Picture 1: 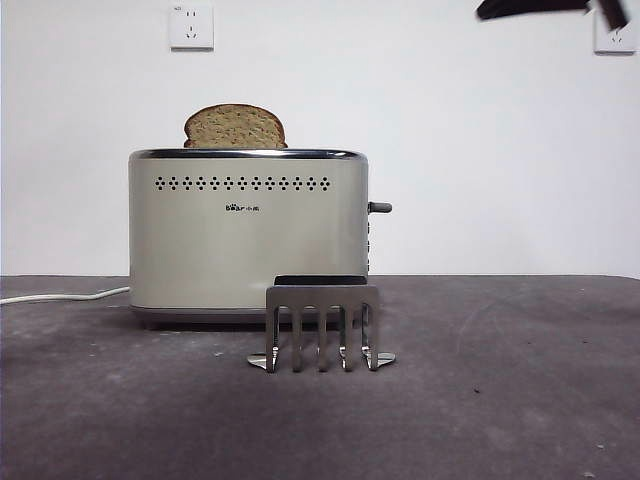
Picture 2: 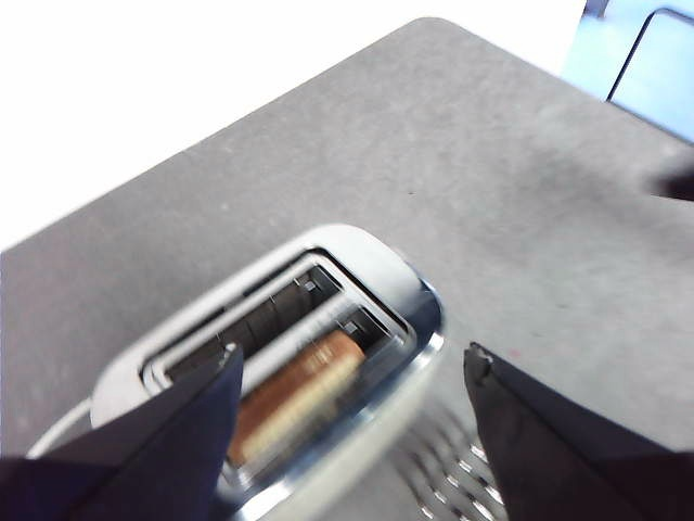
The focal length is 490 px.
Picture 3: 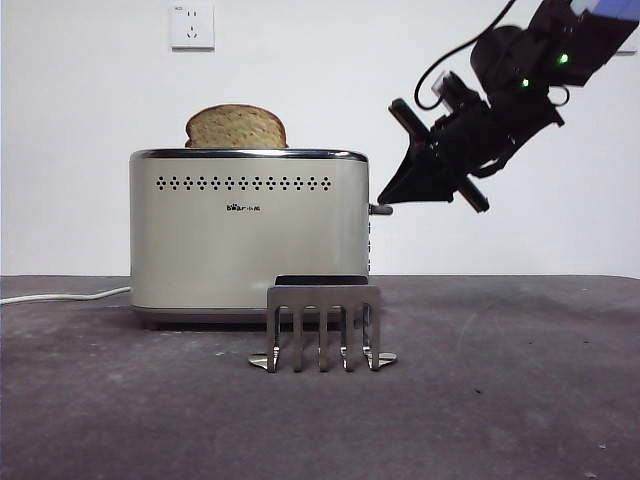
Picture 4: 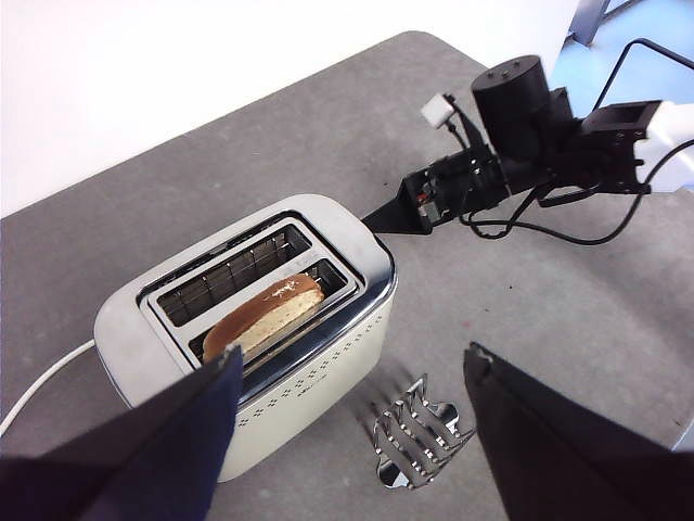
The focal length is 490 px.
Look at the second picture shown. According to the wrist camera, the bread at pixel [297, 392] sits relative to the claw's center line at 105 mm down.
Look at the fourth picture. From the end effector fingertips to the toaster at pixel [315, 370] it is 296 mm.
